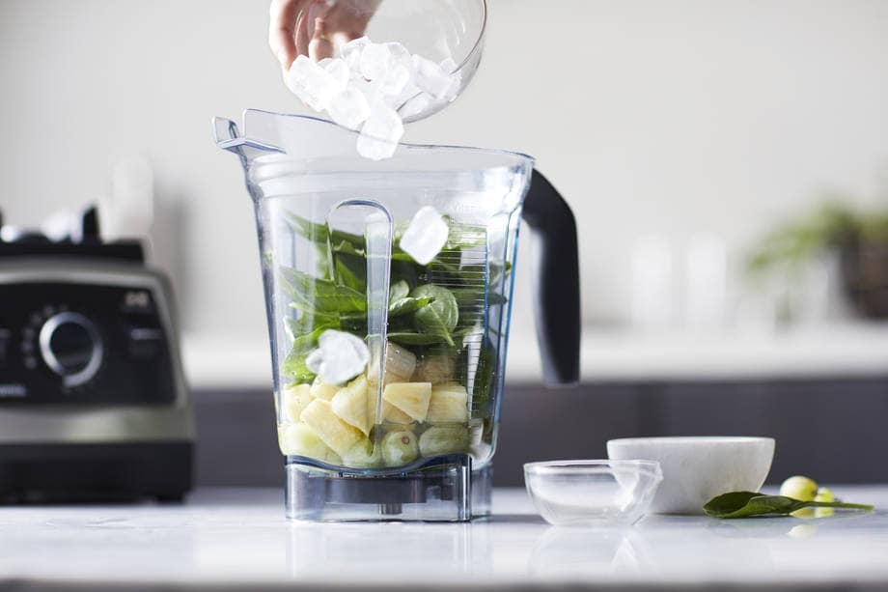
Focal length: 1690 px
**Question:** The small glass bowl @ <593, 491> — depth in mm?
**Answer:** ~1028 mm.

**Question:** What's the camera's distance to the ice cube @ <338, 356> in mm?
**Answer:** ~1055 mm.

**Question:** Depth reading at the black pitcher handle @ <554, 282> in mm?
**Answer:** ~1187 mm.

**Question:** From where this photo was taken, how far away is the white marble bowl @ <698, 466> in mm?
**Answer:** ~1108 mm.

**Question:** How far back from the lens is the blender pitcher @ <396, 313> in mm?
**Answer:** ~1058 mm.

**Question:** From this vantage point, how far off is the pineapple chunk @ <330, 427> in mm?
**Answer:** ~1059 mm.

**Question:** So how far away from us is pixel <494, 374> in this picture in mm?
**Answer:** ~1105 mm.

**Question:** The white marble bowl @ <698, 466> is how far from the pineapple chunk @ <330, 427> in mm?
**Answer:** ~244 mm.

